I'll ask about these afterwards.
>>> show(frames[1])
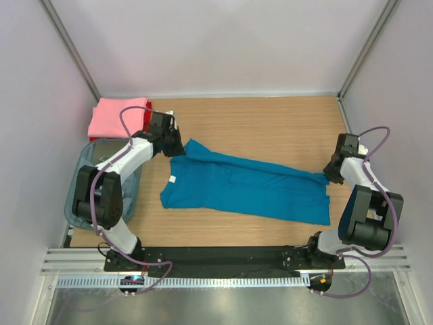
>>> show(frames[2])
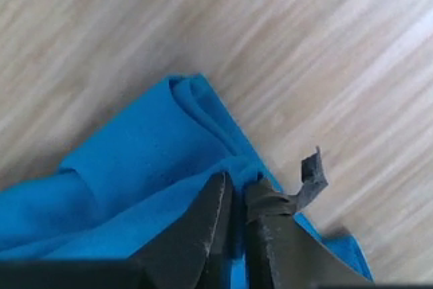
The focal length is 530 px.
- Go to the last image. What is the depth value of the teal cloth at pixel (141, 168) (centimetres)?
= 17.6
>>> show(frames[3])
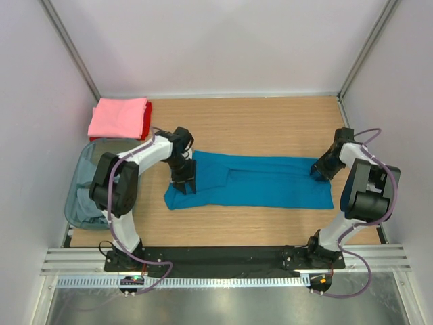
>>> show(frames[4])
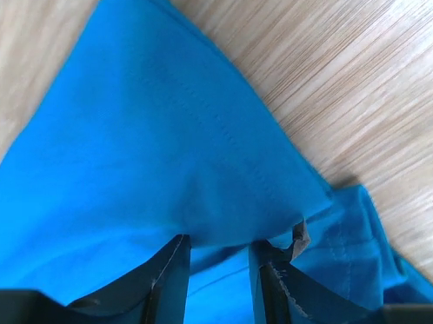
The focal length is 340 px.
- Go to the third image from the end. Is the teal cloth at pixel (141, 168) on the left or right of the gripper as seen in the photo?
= left
